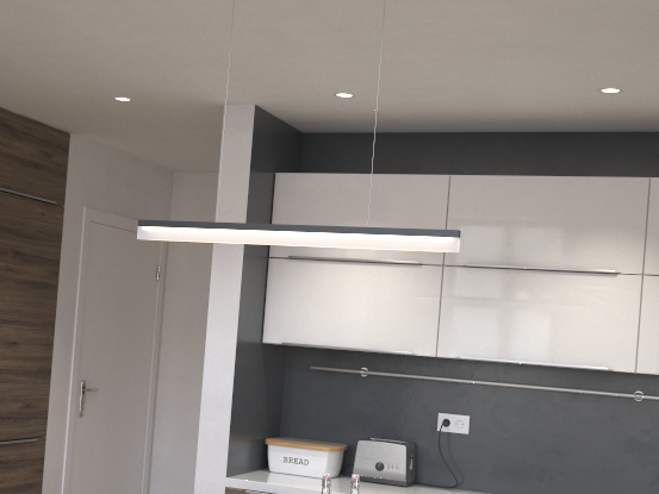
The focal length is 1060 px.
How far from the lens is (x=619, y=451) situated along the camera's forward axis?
4.61 metres

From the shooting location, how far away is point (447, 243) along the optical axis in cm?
291

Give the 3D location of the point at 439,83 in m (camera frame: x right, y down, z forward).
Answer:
(0.42, -0.62, 4.14)

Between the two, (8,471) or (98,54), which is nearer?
(98,54)

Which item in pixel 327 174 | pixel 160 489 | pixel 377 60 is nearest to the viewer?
pixel 377 60

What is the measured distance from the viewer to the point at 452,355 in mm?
4579

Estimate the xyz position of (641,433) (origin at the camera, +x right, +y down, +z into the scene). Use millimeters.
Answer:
(1346, 809, 4591)

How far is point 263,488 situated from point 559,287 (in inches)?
59.7

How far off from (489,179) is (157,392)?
302 cm

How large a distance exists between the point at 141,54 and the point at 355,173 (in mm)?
1478

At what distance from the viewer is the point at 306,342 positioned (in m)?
4.80

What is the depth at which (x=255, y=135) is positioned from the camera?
4.72 metres

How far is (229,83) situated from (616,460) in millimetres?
2313

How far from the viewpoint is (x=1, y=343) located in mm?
5191

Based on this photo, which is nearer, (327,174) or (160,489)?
(327,174)

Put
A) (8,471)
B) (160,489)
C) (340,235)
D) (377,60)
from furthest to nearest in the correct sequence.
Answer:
1. (160,489)
2. (8,471)
3. (377,60)
4. (340,235)

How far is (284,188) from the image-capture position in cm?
492

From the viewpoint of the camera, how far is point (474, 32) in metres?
3.46

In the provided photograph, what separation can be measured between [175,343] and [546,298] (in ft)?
9.70

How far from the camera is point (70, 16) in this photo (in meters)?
3.56

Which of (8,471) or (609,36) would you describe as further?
(8,471)

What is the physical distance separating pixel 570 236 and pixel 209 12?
6.15 feet

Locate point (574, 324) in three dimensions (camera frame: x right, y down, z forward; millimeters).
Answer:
(1015, 323, 4425)
